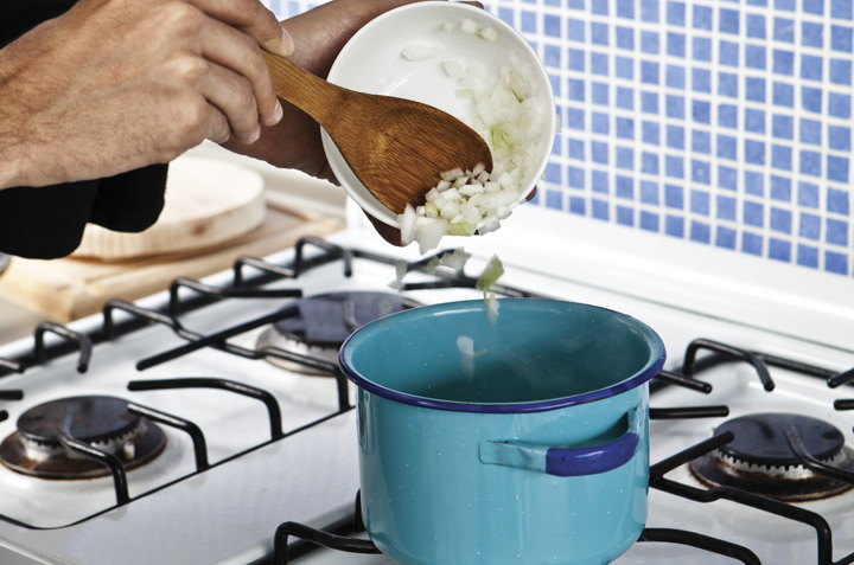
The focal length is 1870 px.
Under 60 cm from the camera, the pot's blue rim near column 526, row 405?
No.
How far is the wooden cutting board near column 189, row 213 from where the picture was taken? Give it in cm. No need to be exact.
147 cm.
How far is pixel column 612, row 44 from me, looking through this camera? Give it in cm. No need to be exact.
131 cm.
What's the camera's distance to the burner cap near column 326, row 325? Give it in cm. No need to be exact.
124 cm.
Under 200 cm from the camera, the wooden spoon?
Yes.
